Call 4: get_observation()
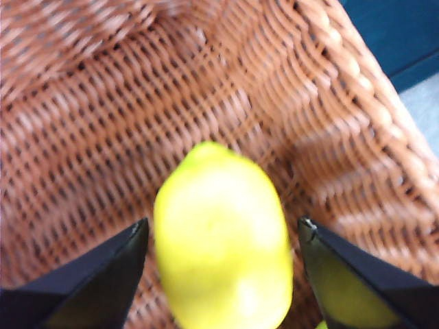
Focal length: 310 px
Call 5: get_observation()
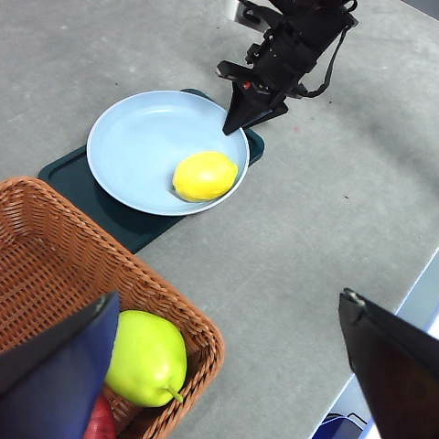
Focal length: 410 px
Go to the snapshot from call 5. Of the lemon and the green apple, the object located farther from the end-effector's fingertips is the lemon.
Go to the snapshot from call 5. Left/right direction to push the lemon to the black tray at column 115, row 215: left.
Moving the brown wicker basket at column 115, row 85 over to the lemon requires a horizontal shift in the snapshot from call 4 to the right.
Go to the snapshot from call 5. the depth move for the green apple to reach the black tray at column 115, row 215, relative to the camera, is farther
